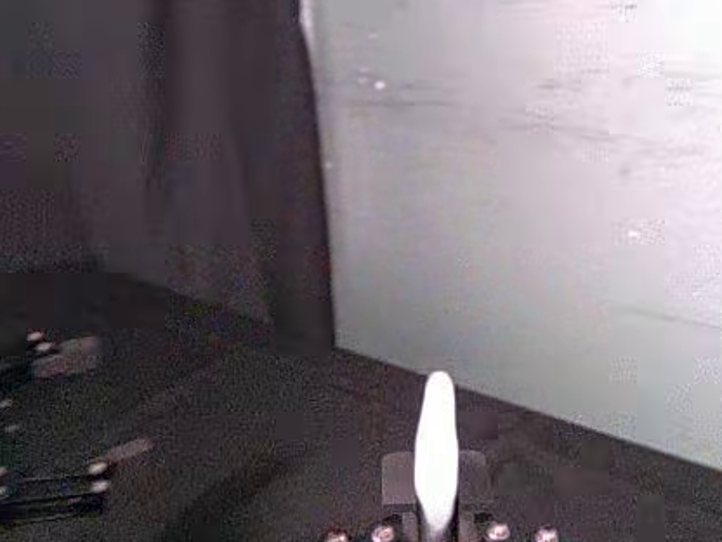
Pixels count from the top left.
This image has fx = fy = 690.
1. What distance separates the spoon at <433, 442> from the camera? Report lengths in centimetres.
15.2 cm
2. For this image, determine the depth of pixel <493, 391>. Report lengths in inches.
35.5 in
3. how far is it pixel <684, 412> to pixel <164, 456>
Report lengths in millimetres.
568 mm
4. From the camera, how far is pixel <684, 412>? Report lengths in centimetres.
76.3 cm
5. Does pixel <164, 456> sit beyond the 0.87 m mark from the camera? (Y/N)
N
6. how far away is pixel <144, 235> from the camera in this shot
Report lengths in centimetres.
85.9 cm
